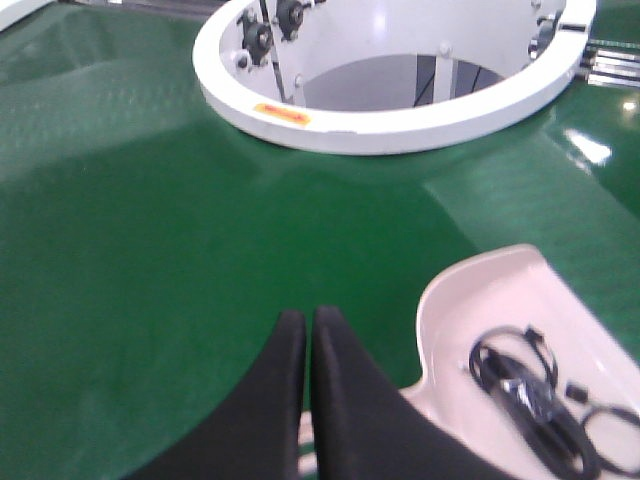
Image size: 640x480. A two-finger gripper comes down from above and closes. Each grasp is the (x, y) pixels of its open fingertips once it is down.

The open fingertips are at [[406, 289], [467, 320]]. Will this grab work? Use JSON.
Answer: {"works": true}

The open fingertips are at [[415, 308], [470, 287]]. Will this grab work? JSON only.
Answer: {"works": false, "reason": "slips"}

